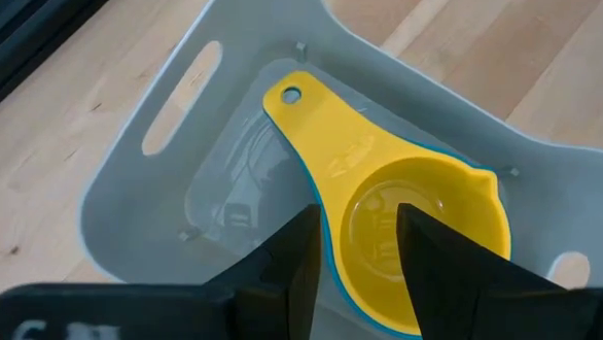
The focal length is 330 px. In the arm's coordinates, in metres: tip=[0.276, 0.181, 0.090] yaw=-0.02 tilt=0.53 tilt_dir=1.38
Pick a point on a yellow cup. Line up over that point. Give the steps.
Yellow cup: pixel (373, 171)
Spot straight below the gripper: (342, 216)
Error right in the picture: about 0.014 m
Error up in the picture: about 0.019 m
Picture right, in the arm's axes = (cos(yaw), sin(yaw)) = (cos(-0.02), sin(-0.02)) = (1.000, -0.020)
Picture up, in the arm's axes = (-sin(yaw), cos(yaw)) = (0.020, 1.000)
Move = error right * picture right + error up * picture up = 0.014 * (1.000, -0.020) + 0.019 * (0.020, 1.000) = (0.014, 0.019) m
New position = tip + move = (0.276, 0.181) + (0.014, 0.019) = (0.290, 0.200) m
Distance to move = sqrt(0.014^2 + 0.019^2) = 0.024 m
Lined up already (within 0.02 m)? 0.024 >= 0.02, so no
